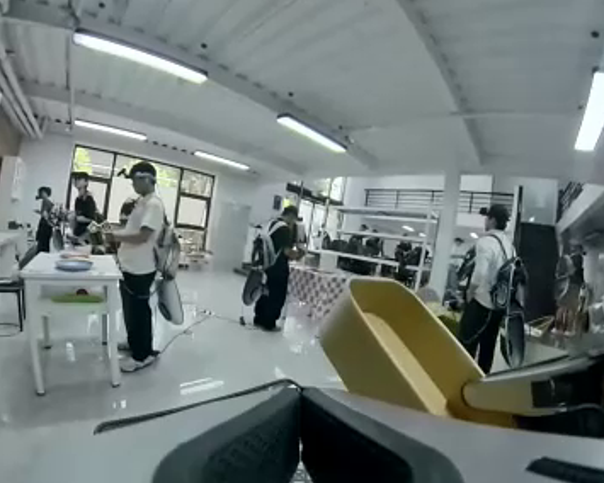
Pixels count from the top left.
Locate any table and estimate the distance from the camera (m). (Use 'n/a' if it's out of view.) (75, 276), 1.18 m
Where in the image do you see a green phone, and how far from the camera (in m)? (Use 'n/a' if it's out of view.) n/a
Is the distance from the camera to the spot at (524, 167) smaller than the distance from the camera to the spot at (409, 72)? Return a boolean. False
